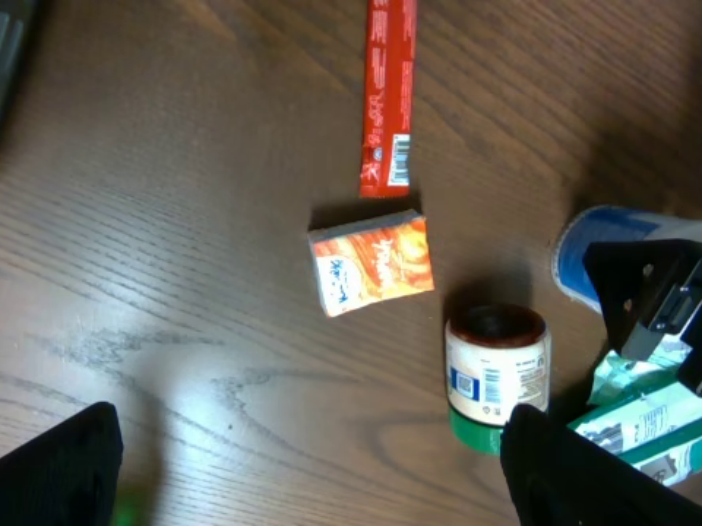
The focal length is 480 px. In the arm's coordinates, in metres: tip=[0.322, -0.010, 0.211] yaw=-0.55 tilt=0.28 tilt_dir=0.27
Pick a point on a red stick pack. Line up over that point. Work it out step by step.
Red stick pack: pixel (389, 27)
Spot straight below the gripper: (239, 230)
Offset right in the image ≈ 0.089 m
Offset up in the image ≈ 0.123 m
Image right, in the arm's axes = (cos(yaw), sin(yaw)) = (cos(-0.55), sin(-0.55)) = (0.853, -0.523)
Image up, in the arm's axes = (-sin(yaw), cos(yaw)) = (0.523, 0.853)
Move = offset right · image right + offset up · image up = 0.089 · (0.853, -0.523) + 0.123 · (0.523, 0.853) = (0.140, 0.058) m
New position = tip + move = (0.322, -0.010) + (0.140, 0.058) = (0.462, 0.048) m
Distance to move = √(0.140² + 0.058²) = 0.152 m
Lined up before the move (within 0.02 m)? 0.152 ≥ 0.02, so no
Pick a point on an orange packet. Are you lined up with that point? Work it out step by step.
Orange packet: pixel (370, 253)
Spot straight below the gripper: (239, 230)
Offset right in the image ≈ 0.077 m
Offset up in the image ≈ -0.011 m
Image right, in the arm's axes = (cos(yaw), sin(yaw)) = (cos(-0.55), sin(-0.55)) = (0.853, -0.523)
Image up, in the arm's axes = (-sin(yaw), cos(yaw)) = (0.523, 0.853)
Move = offset right · image right + offset up · image up = 0.077 · (0.853, -0.523) + (-0.011) · (0.523, 0.853) = (0.060, -0.050) m
New position = tip + move = (0.322, -0.010) + (0.060, -0.050) = (0.382, -0.060) m
Distance to move = √(0.060² + (-0.050)²) = 0.078 m
Lined up (within 0.02 m)? 0.078 ≥ 0.02, so no
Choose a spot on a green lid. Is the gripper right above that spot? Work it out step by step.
Green lid: pixel (477, 436)
Spot straight below the gripper: (239, 230)
Offset right in the image ≈ 0.153 m
Offset up in the image ≈ -0.136 m
Image right, in the arm's axes = (cos(yaw), sin(yaw)) = (cos(-0.55), sin(-0.55)) = (0.853, -0.523)
Image up, in the arm's axes = (-sin(yaw), cos(yaw)) = (0.523, 0.853)
Move = offset right · image right + offset up · image up = 0.153 · (0.853, -0.523) + (-0.136) · (0.523, 0.853) = (0.059, -0.196) m
New position = tip + move = (0.322, -0.010) + (0.059, -0.196) = (0.381, -0.206) m
Distance to move = √(0.059² + (-0.196)²) = 0.205 m
Lined up (within 0.02 m)? 0.205 ≥ 0.02, so no
